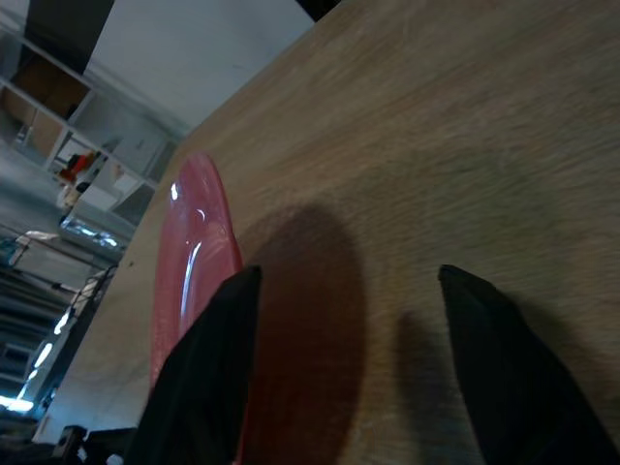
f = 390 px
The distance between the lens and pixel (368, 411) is 0.150 meters.
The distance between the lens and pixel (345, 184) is 0.250 meters.
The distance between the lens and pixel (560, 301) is 0.120 meters.
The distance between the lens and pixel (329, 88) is 0.351 meters.
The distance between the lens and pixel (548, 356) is 0.072 meters.
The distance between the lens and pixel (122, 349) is 0.429 meters.
